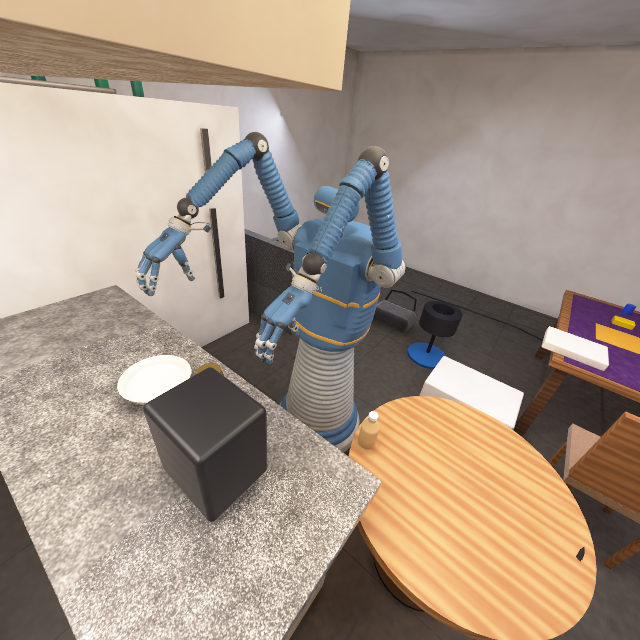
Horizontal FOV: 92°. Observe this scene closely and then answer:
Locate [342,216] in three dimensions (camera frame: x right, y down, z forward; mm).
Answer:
(75, -347, 1026)

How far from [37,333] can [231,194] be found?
1633 millimetres

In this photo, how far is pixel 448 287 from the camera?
14.692 feet

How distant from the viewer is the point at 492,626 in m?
0.871

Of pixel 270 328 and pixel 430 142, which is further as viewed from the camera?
pixel 430 142

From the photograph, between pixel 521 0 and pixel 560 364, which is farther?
pixel 521 0

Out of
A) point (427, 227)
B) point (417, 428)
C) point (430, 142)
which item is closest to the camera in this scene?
point (417, 428)

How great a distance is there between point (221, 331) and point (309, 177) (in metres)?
2.691

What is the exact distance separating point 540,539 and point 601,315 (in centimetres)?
229.0

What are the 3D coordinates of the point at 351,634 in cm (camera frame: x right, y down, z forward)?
(14.1, 141.1, 137.2)

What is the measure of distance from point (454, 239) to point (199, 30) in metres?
4.651

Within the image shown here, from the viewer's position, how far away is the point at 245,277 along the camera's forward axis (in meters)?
2.995

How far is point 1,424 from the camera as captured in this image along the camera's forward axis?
3.427ft

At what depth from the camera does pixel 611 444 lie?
1403mm

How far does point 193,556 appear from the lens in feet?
2.578

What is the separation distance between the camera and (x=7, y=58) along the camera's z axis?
1.617 ft

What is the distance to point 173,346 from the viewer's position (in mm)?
1453

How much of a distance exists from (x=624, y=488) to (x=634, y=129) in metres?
3.451

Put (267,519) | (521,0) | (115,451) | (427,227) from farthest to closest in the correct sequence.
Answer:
1. (427,227)
2. (521,0)
3. (115,451)
4. (267,519)

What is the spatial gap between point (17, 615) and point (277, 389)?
1.704 meters

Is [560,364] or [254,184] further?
[254,184]

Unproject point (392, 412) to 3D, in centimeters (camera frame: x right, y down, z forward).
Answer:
(35.2, 44.9, 148.6)

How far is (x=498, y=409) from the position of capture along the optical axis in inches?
83.30
